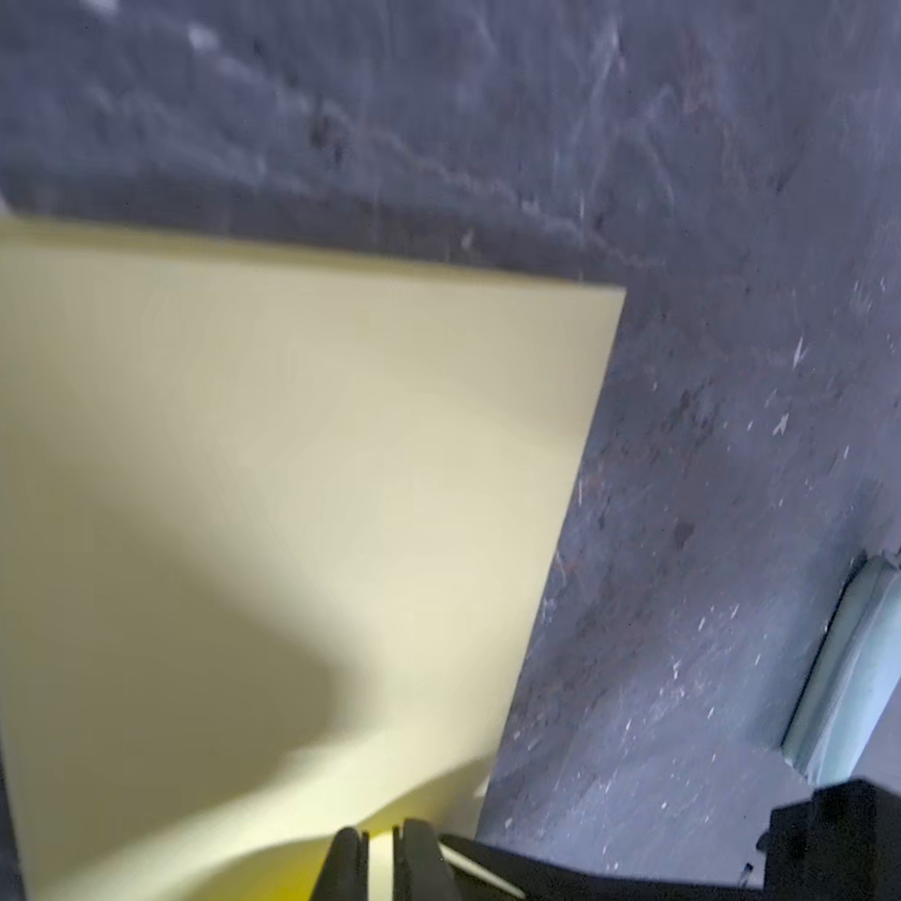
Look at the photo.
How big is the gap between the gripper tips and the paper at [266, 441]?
About 6.4 centimeters.

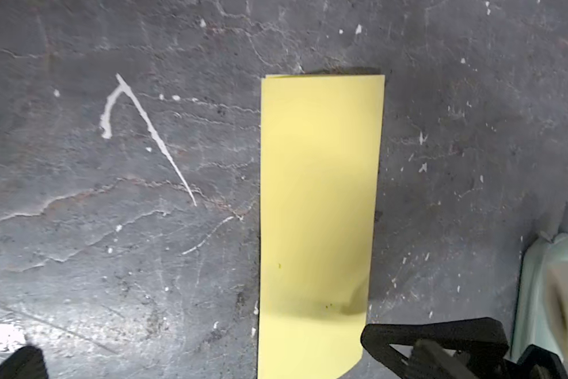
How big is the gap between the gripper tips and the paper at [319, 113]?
About 16.4 centimeters.

